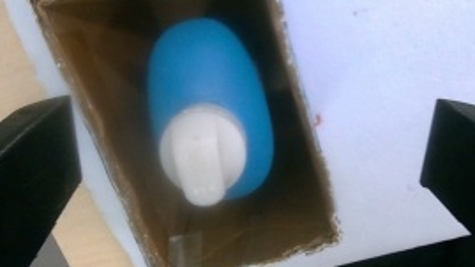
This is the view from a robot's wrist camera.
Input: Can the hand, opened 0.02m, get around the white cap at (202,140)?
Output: No.
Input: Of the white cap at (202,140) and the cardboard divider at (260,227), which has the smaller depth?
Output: The white cap.
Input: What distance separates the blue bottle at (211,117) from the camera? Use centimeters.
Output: 14.0cm.
